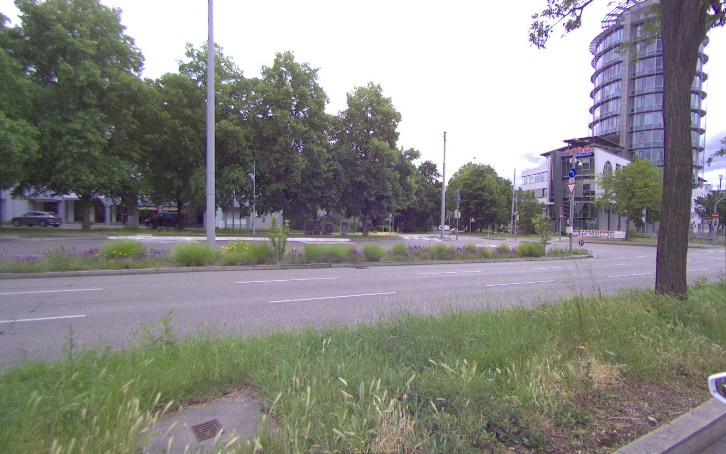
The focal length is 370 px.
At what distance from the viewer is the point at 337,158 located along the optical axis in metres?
34.4

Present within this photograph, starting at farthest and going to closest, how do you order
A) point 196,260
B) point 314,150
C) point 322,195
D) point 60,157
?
point 322,195
point 314,150
point 60,157
point 196,260

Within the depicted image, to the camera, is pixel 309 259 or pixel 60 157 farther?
pixel 60 157

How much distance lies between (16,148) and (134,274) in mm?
14359

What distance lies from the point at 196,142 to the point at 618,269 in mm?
28274

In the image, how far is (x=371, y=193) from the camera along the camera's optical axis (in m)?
33.6

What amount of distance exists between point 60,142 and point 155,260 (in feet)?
53.7

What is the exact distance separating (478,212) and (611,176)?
22.5 meters

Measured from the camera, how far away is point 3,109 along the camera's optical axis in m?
19.7

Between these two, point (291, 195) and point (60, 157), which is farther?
point (291, 195)

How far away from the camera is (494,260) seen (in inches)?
716

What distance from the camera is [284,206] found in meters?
33.5

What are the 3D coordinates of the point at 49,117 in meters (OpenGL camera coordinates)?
(-19.68, 6.68, -23.16)

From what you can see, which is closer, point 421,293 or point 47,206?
point 421,293

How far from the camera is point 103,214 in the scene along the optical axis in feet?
159

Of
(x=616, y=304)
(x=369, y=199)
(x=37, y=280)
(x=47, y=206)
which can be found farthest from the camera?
(x=47, y=206)

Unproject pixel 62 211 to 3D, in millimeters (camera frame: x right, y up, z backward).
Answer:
(-37347, 2167, -45907)

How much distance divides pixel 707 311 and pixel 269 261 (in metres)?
12.3

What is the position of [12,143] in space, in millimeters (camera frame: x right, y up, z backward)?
(-17849, 4183, -18790)

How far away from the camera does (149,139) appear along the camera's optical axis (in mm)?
27735

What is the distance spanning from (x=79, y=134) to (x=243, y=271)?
2181 centimetres

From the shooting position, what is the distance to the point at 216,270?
12244 mm

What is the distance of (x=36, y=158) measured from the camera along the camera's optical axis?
22610 mm
